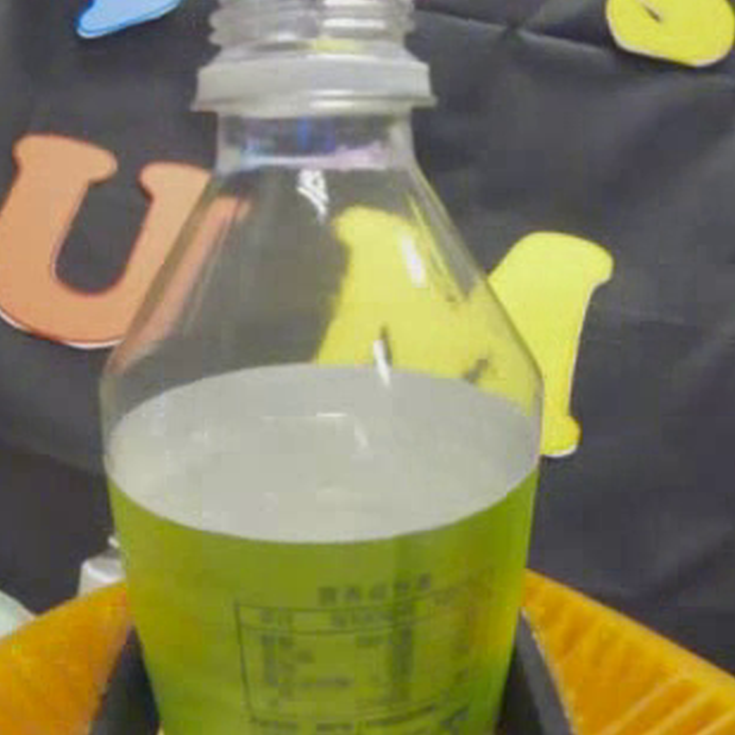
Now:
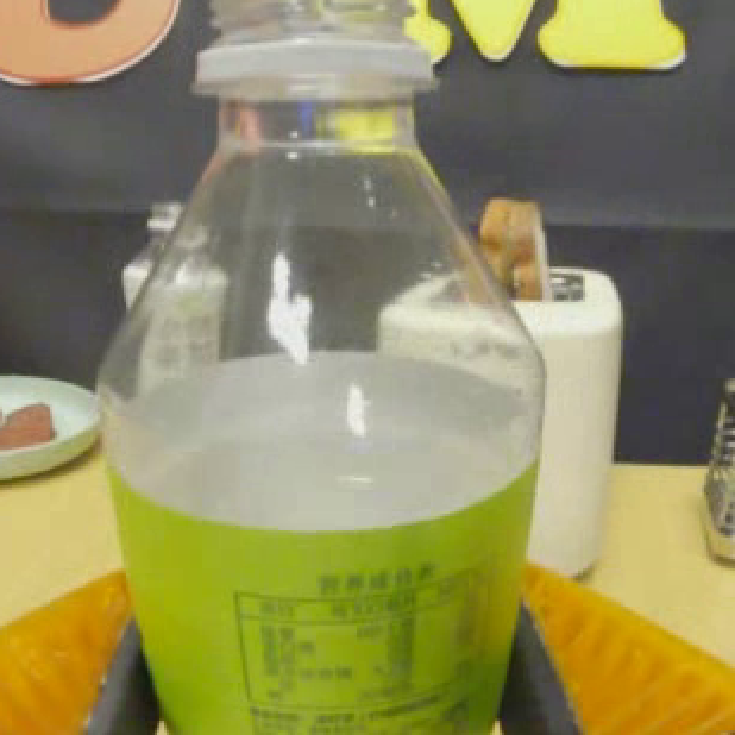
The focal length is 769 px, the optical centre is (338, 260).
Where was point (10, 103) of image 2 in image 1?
[4, 342]
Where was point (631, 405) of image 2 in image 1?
hidden
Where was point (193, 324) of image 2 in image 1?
moved
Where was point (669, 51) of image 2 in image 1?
[560, 439]
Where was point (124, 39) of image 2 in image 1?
[115, 319]
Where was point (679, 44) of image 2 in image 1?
[570, 434]
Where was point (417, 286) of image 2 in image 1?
moved
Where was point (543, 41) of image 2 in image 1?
hidden
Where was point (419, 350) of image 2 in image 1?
moved
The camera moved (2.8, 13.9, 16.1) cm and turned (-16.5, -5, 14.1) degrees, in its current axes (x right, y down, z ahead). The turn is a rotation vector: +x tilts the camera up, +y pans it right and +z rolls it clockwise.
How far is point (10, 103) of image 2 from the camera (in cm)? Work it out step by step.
In image 1: (4, 342)
Lens distortion: too large to triangulate
Depth by eye ≈ 77.0 cm
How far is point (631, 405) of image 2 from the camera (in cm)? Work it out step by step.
In image 1: hidden, so can't triangulate
Depth by eye ≈ 64.0 cm
